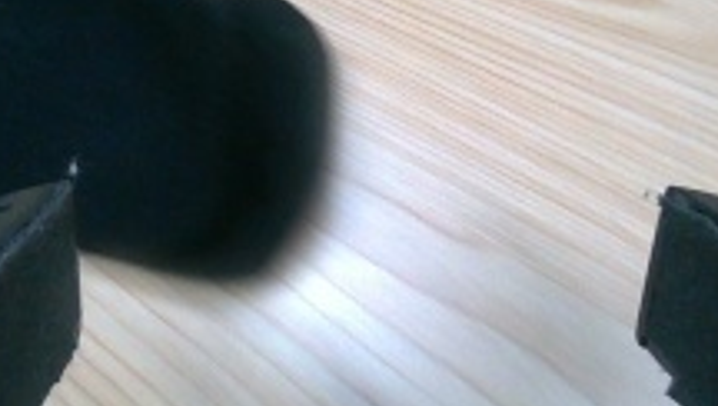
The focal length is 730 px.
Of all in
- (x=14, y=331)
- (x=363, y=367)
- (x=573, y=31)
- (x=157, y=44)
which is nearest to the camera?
(x=14, y=331)

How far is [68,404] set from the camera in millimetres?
142

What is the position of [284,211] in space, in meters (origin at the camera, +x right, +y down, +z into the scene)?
(-0.018, 0.002, 0.167)

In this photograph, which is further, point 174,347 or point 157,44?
point 157,44

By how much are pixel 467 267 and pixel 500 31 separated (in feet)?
0.24

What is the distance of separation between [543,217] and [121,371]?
9.9 cm

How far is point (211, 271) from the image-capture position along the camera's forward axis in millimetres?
158

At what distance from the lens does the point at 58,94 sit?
16.9cm

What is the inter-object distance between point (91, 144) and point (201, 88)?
2.9 centimetres

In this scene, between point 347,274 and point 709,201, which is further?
point 347,274

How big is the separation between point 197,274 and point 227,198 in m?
0.02

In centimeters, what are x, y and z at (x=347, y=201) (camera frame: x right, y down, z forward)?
(-0.3, 0.0, 16.9)

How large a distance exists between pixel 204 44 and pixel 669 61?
12.0 centimetres

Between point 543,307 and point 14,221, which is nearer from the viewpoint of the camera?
point 14,221

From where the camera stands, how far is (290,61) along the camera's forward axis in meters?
0.19

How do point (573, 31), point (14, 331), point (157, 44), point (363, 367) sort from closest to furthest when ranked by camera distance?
point (14, 331) < point (363, 367) < point (157, 44) < point (573, 31)

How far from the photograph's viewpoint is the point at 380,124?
182 mm

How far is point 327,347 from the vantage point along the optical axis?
0.15 meters

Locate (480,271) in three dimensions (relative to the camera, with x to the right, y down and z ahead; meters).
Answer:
(0.026, 0.015, 0.161)

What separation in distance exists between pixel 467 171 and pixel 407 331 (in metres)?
0.04

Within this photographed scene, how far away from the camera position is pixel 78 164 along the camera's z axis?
0.531 feet

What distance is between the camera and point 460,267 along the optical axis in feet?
0.53

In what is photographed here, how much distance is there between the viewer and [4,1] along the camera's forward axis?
0.597 feet
